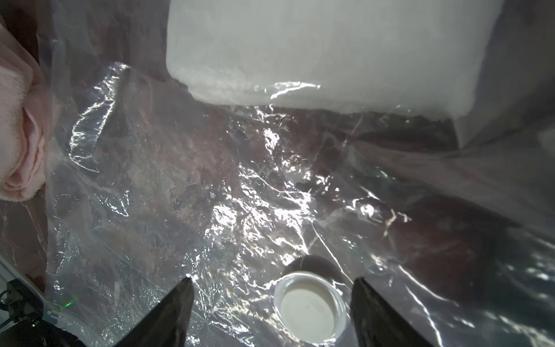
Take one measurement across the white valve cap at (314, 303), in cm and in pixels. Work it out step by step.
Real size ≈ 5.4 cm
Edge pixels: (287, 329), (332, 286)
Size in the image = √((332 − 287)² + (329 − 286)²) = 62 px
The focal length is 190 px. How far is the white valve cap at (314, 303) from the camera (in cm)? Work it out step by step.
Depth = focal length × real size ÷ size in the image = 190 × 5.4 ÷ 62 = 16.5 cm
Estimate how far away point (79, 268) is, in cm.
27.1
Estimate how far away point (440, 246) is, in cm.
12.5
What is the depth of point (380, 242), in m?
0.137
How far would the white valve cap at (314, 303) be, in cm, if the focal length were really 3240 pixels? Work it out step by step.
Depth = focal length × real size ÷ size in the image = 3240 × 5.4 ÷ 62 = 282.2 cm
